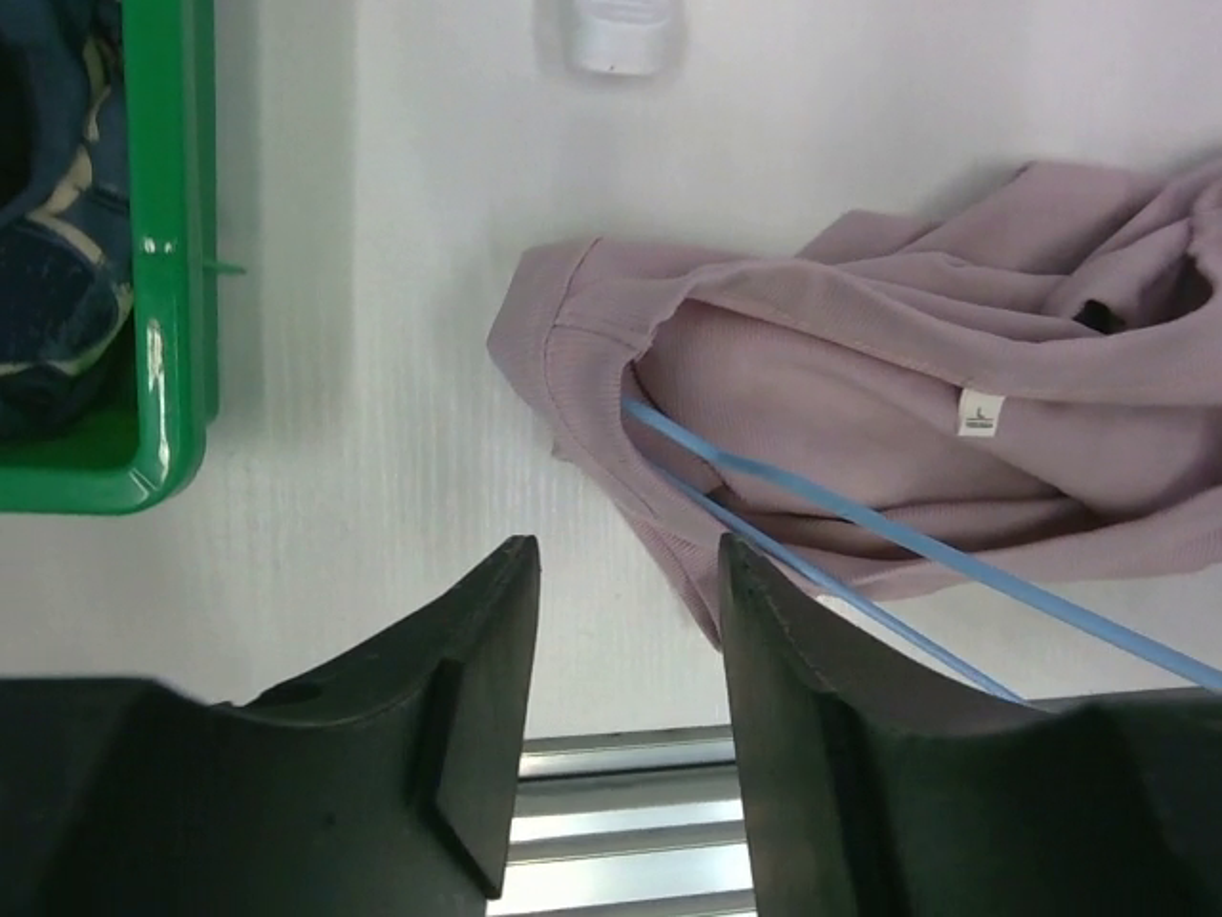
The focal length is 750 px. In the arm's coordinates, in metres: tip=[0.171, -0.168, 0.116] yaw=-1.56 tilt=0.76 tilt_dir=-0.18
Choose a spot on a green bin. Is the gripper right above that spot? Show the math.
Green bin: at (138, 447)
Going straight down, the gripper lands at: (572, 477)
Gap right in the picture ≈ -0.110 m
Gap up in the picture ≈ 0.019 m
Picture right, in the arm's axes = (cos(yaw), sin(yaw)) = (cos(-1.56), sin(-1.56)) = (0.011, -1.000)
Picture up, in the arm's axes = (-sin(yaw), cos(yaw)) = (1.000, 0.011)
Move = gap right · picture right + gap up · picture up = -0.110 · (0.011, -1.000) + 0.019 · (1.000, 0.011) = (0.018, 0.110) m
Target = tip + move = (0.171, -0.168) + (0.018, 0.110) = (0.189, -0.058) m
Distance to move = √(0.018² + 0.110²) = 0.111 m
Lined up (within 0.02 m)? 0.111 ≥ 0.02, so no
